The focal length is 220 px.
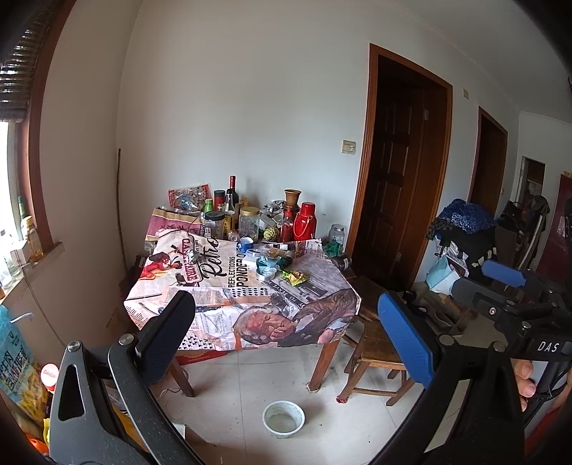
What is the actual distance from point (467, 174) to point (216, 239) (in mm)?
2199

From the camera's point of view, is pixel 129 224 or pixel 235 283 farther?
pixel 129 224

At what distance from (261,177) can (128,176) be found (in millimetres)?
829

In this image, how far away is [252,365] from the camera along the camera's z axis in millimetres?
1122

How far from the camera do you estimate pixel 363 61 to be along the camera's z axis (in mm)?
1033

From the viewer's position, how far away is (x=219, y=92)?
995mm

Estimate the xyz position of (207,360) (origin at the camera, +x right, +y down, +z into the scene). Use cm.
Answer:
(-47.6, 77.6, 109.5)

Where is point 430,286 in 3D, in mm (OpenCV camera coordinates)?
(1121, 430, 1398)

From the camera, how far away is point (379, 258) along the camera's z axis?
2249mm

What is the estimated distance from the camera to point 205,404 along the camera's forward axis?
815 millimetres

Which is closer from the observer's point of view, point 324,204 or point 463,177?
point 324,204

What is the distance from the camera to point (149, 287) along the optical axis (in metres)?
0.616

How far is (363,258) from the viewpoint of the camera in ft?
7.980

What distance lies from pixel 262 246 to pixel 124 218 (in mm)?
930

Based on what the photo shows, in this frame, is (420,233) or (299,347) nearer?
(299,347)

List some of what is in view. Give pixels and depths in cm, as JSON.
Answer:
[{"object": "crumpled yellow-green wrapper", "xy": [295, 277], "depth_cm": 74.8}, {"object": "teal wad", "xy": [266, 263], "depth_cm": 75.5}, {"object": "tabletop", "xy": [200, 293], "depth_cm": 64.3}, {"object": "white bowl", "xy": [284, 418], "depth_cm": 78.4}]

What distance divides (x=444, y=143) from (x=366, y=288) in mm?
1349

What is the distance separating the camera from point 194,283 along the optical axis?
2.250 feet
